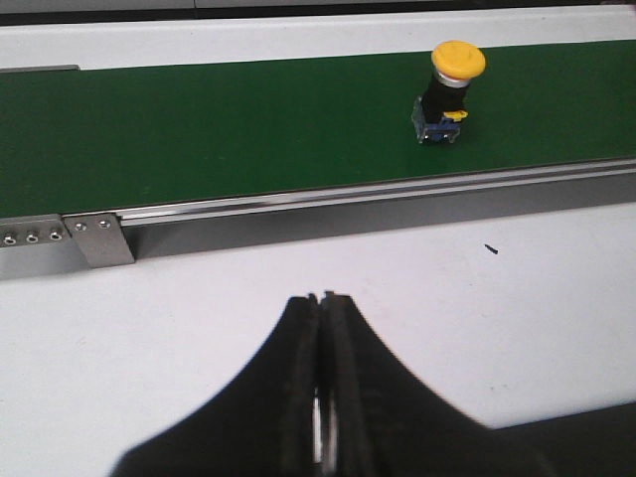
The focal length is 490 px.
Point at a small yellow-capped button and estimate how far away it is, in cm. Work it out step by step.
Pixel: (458, 60)
Edges: (432, 60), (485, 60)
Size in pixels = 485 - 432 = 53 px
Physical size ~ 3.7 cm
Distance = focal length * physical size / size in pixels = 490 * 3.7 / 53 = 34.2 cm
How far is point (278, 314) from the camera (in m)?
0.38
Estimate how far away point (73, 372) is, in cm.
34.0
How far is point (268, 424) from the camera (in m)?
0.07
